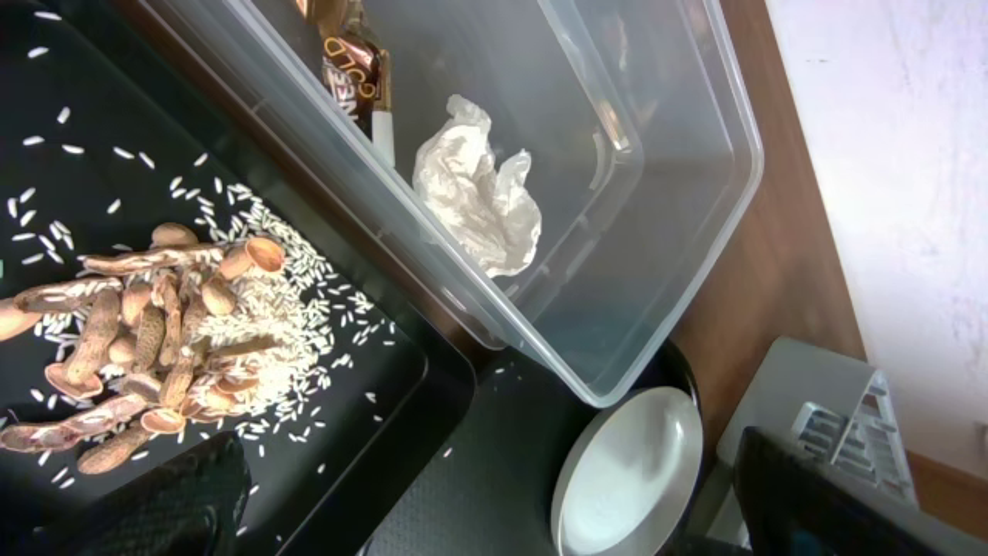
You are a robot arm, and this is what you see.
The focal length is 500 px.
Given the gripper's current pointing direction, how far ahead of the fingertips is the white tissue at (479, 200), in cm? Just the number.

17.4

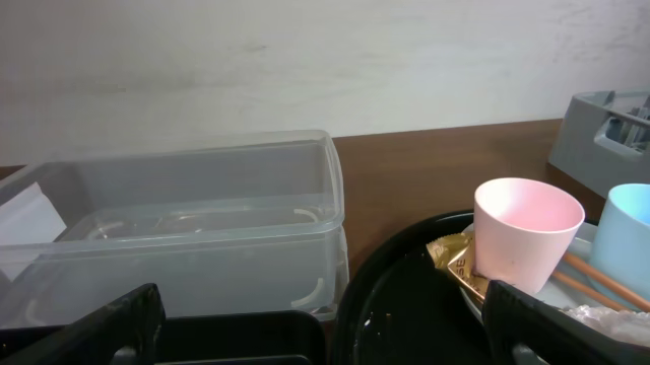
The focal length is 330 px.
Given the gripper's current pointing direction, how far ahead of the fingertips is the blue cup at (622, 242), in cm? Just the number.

13.5

